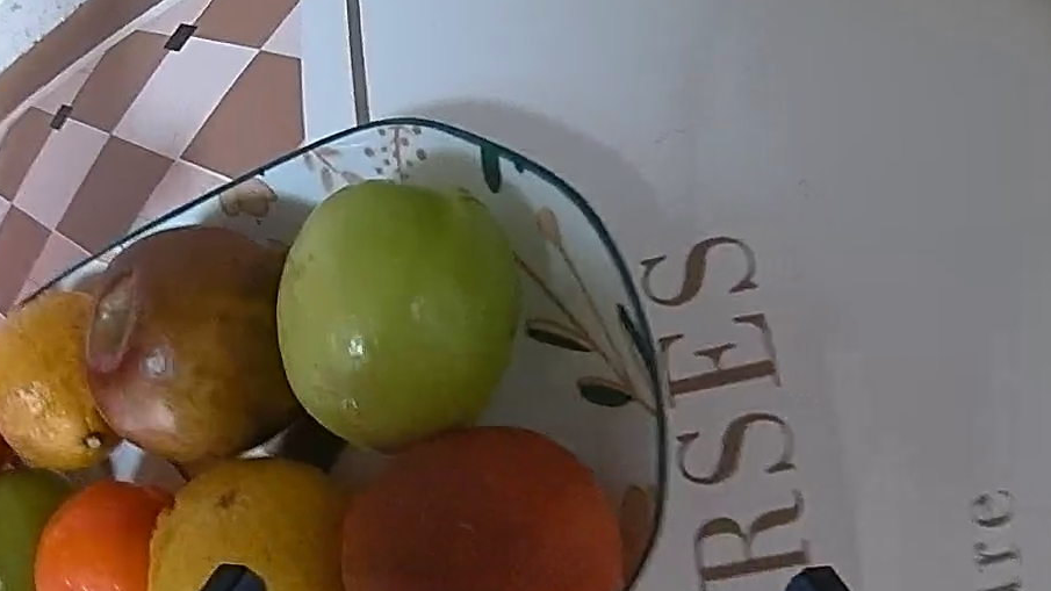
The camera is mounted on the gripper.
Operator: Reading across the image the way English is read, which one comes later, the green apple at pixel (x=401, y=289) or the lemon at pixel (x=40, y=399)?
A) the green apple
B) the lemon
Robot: A)
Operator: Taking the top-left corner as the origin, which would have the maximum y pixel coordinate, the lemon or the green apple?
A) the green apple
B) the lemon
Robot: B)
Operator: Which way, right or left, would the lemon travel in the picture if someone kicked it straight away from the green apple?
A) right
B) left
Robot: B)
